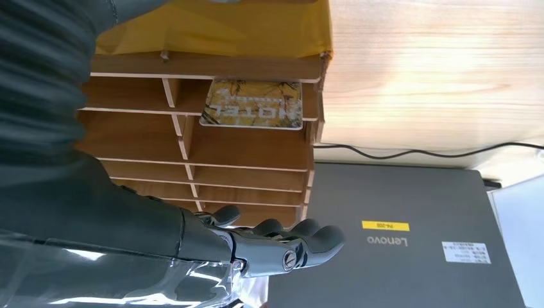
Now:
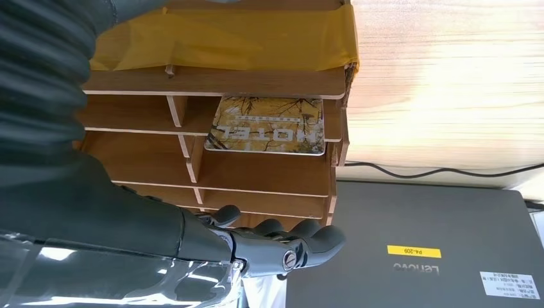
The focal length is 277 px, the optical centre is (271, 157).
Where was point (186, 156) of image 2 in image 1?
[178, 134]
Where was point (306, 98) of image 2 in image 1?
[287, 81]
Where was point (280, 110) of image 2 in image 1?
[264, 92]
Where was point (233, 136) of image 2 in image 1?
[224, 113]
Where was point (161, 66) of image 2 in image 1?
[156, 51]
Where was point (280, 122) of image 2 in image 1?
[264, 102]
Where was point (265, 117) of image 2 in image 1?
[251, 97]
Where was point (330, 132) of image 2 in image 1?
[307, 112]
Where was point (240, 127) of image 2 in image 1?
[230, 106]
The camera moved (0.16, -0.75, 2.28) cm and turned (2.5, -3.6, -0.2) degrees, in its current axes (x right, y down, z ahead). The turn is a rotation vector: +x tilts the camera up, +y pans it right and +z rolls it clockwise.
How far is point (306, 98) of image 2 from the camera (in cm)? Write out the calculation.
Match in image 1: (287, 81)
Lens distortion: small
With the camera's turn undone = (287, 81) rotated by (-2.5, 3.6, 0.2) degrees = (305, 94)
Parallax in y = 94 - 98 = -4 px, too small to triangulate
Depth by eye ≈ 14.7 cm
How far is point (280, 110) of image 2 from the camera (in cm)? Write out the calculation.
Match in image 1: (264, 92)
Lens distortion: small
With the camera's turn undone = (264, 92) rotated by (-2.5, 3.6, 0.2) degrees = (282, 105)
Parallax in y = 105 - 110 = -5 px, too small to triangulate
Depth by eye ≈ 14.1 cm
